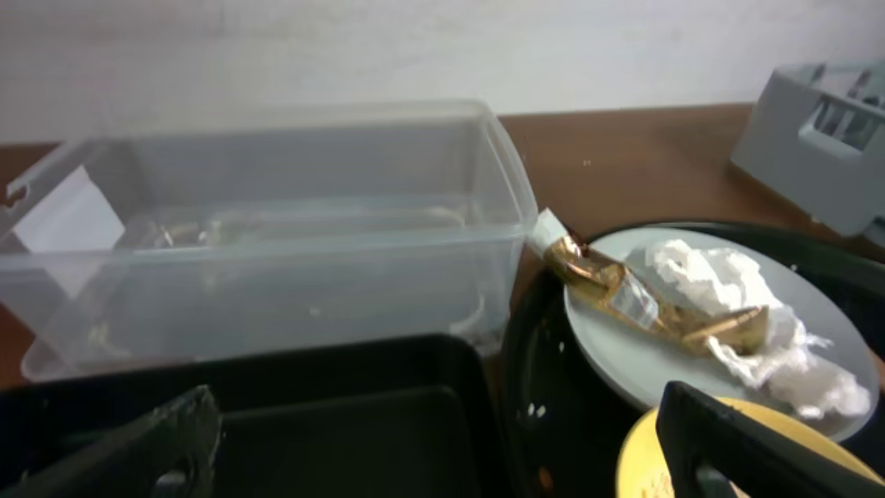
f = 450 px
I can touch the black tray at column 563, row 443 with my fingertips by moving 0.07 meters right, 0.14 meters down and 0.11 meters forward.
The sideways and vertical offset from the gripper's axis to the yellow bowl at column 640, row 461 is 0.09 meters right and 0.11 meters down.
The lateral shift required before the jaws line up with the plate at column 638, row 361 is 0.13 meters right.
